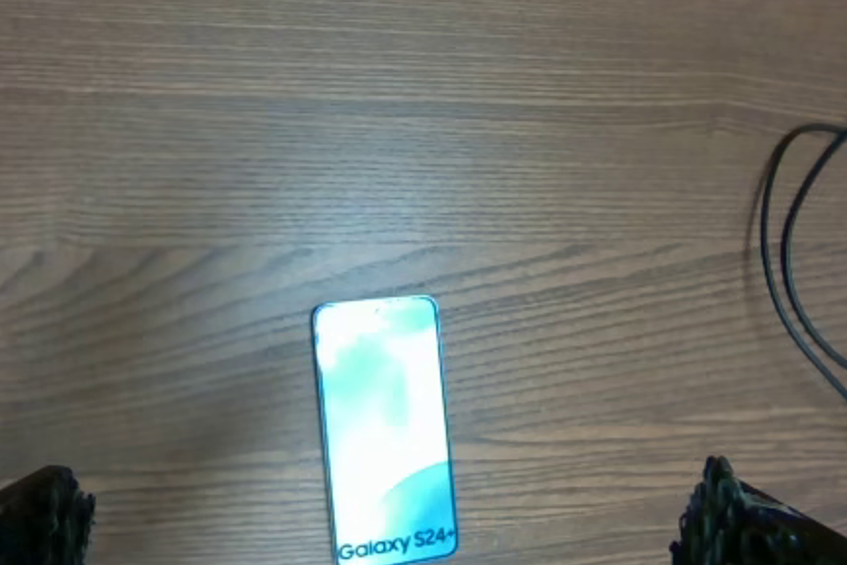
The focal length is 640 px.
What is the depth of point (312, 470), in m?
0.373
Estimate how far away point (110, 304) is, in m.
0.353
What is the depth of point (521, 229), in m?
0.415
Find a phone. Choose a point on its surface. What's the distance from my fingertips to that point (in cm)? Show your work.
Where the fingertips would meet: at (388, 503), depth: about 9.5 cm
Phone: at (378, 335), depth: about 37.9 cm
Ahead = object depth - fingertip depth = 37.9 - 9.5 = 28.4 cm
Right of the fingertips: about -0.9 cm
Down from the fingertips: about 0.0 cm
Straight-line distance = sqrt(ahead^2 + right^2 + down^2) = sqrt(28.4^2 + (-0.9)^2 + 0.0^2) = 28.4 cm
